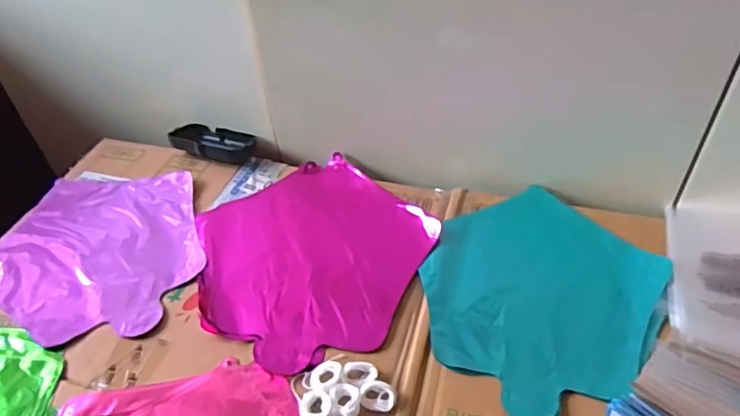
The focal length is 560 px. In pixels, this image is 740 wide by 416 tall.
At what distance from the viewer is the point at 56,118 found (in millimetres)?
1018

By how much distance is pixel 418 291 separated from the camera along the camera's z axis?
542 mm

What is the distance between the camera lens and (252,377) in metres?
0.482

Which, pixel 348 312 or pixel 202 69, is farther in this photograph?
pixel 202 69

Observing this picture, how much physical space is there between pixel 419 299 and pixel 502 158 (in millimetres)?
255

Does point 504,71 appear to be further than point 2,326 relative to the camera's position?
Yes

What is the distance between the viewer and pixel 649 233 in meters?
0.594

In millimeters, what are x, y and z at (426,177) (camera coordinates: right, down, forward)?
(70, -38, 707)

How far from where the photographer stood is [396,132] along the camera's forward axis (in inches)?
27.25

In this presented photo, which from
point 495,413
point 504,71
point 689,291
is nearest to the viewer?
point 495,413

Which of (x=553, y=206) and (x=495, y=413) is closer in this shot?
(x=495, y=413)

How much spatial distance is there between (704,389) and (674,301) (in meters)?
0.088

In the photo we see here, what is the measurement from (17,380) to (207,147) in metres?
0.333

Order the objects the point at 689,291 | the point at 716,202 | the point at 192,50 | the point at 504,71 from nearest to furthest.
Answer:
the point at 689,291
the point at 716,202
the point at 504,71
the point at 192,50

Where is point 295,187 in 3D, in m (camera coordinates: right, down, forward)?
(-0.088, -0.024, 0.669)

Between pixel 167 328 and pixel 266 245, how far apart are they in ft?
0.421

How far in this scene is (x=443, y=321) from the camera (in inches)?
20.18

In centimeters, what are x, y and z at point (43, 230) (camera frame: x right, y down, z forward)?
(-37.5, 2.6, 64.5)

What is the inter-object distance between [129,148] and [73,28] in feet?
1.368

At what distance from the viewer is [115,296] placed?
0.564 m

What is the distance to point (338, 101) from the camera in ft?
2.225

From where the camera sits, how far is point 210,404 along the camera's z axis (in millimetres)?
461
